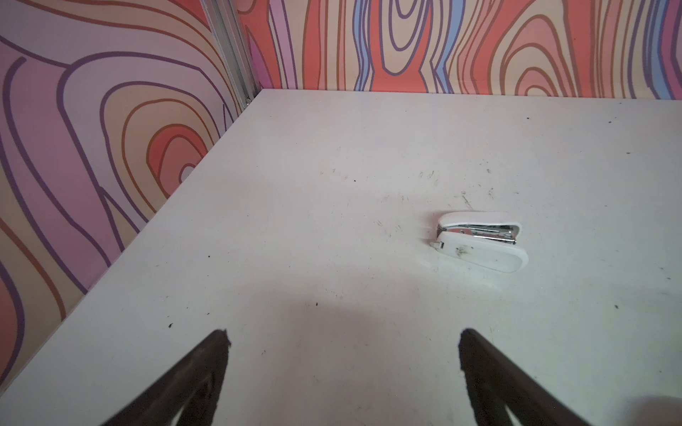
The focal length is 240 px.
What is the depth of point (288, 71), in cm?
42.1
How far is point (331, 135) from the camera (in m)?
0.312
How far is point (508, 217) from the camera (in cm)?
18.3
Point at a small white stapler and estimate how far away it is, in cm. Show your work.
Location: (477, 235)
Endpoints: (476, 264), (491, 212)
Apparent span = √((491 - 476)² + (264 - 212)²) = 54 px
True span ≈ 4.0 cm
Depth = focal length × true span / apparent span = 240 × 4.0 / 54 = 17.8 cm
